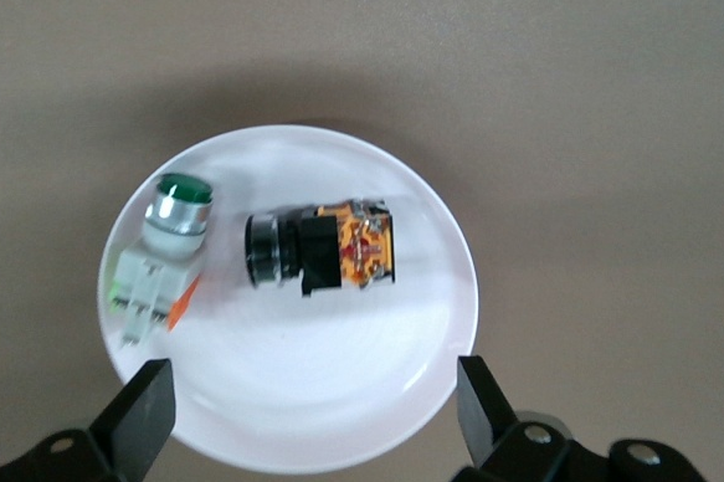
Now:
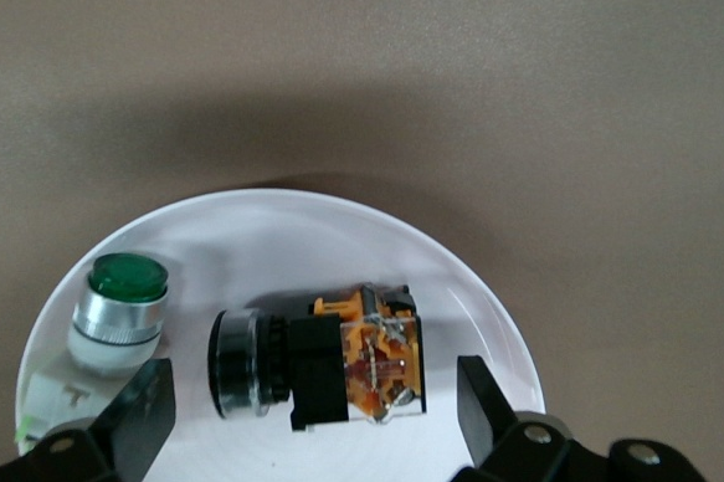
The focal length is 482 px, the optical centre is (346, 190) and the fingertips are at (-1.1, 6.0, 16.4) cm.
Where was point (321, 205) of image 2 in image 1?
[322, 139]
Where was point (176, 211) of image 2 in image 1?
[217, 143]
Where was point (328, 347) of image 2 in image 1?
[328, 235]
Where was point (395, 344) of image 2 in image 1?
[374, 234]
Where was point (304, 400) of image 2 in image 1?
[311, 273]
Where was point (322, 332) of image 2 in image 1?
[324, 225]
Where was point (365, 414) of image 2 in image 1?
[353, 283]
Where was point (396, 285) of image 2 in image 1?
[376, 199]
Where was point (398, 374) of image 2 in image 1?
[376, 256]
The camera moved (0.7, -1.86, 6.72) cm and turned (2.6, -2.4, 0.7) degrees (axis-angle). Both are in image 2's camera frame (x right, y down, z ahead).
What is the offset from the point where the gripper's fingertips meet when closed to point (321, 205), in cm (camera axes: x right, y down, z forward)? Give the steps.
In image 1: (322, 139)
Lens distortion: small
Without the rotation = (322, 139) rotated by (-2.6, 2.4, -0.7) degrees = (342, 161)
Disparity in y = 161 - 205 = -44 px
Pixels from centre = 161 - 190 = -29 px
Depth = (focal length * move down - pixels from centre * move ahead) / disparity = (482 * (-1.86) - (-29) * 6.72) / (-44) = (-896.52 - (-194.88)) / (-44) = -701.64 / (-44) = 15.9 cm
Right of the camera = (x - centre x) * depth / focal length = (321 - 346) * 15.9 / 482 = -0.8 cm
Down from the camera = (y - centre y) * depth / focal length = (205 - 190) * 15.9 / 482 = 0.5 cm
Offset = (right, down, depth) - fingertips = (-0.8, 0.5, 15.9) - (-1.1, 6.0, 16.4) = (0.3, -5.5, -0.5) cm
Is that point where the fingertips would close? no
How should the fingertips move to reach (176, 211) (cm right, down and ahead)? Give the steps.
In image 1: (217, 143)
Lens distortion: small
Without the rotation = (217, 143) rotated by (-2.6, 2.4, -0.7) degrees = (238, 167)
Disparity in x = 238 - 176 = 62 px
Pixels from centre = 238 - 346 = -108 px
Depth = (focal length * move right - pixels from centre * move ahead) / disparity = (482 * 0.7 - (-108) * 6.72) / 62 = (337.4 - (-725.76)) / 62 = 1063.16 / 62 = 17.1 cm
Right of the camera = (x - centre x) * depth / focal length = (176 - 346) * 17.1 / 482 = -6.0 cm
Down from the camera = (y - centre y) * depth / focal length = (211 - 190) * 17.1 / 482 = 0.7 cm
Offset = (right, down, depth) - fingertips = (-6.0, 0.7, 17.1) - (-1.1, 6.0, 16.4) = (-4.9, -5.3, 0.7) cm
Is that point where the fingertips would close? no
